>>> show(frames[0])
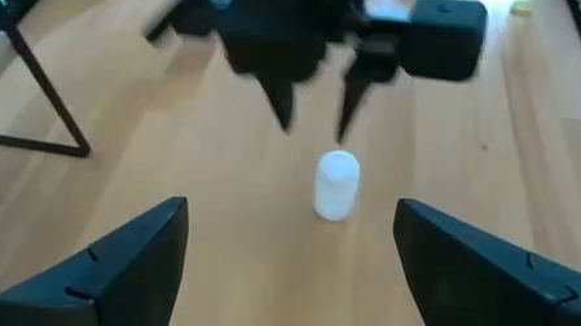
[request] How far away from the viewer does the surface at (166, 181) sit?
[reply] 39.3 centimeters.
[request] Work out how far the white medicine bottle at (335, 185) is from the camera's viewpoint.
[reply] 32.9 centimeters.
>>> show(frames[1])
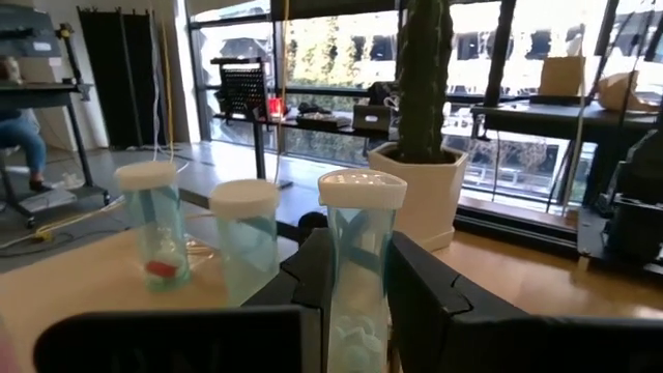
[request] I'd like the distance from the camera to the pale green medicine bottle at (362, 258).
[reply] 9.3 centimeters.
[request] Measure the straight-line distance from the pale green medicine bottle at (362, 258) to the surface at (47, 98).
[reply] 315.3 centimeters.
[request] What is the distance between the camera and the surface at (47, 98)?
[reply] 237.6 centimeters.
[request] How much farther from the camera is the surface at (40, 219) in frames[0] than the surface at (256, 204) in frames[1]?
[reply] 24.0 centimeters.
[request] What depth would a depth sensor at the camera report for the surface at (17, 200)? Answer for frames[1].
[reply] 244.6 centimeters.
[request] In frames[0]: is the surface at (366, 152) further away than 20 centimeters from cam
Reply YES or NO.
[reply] YES.
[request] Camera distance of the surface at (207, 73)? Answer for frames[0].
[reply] 48.2 centimeters.
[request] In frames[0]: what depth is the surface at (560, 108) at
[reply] 45.5 centimeters.
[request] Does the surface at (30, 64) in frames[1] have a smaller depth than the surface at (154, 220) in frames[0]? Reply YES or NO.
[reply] NO.
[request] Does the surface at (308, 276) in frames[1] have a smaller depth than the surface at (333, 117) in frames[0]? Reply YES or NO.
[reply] YES.
